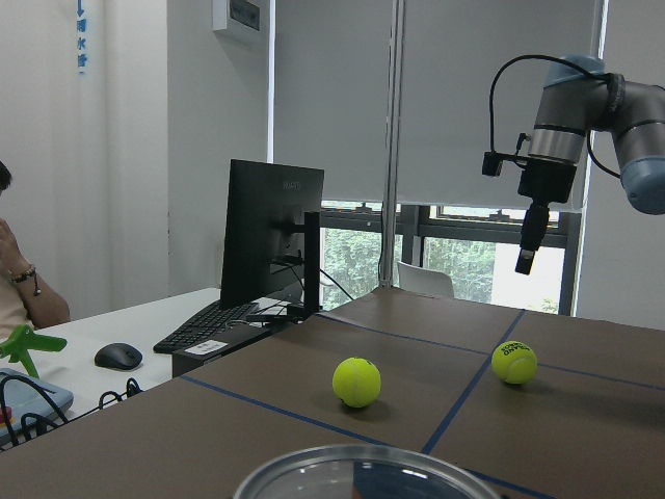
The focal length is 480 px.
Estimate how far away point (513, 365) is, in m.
0.748
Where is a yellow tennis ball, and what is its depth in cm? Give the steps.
Location: (513, 358)
Endpoints: (514, 341), (514, 383)
Apparent size = 383 - 341 = 42 px
True size: about 6.4 cm
Distance = focal length * true size / apparent size = 480 * 6.4 / 42 = 73.1 cm
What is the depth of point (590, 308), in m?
2.275
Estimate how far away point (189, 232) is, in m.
2.411
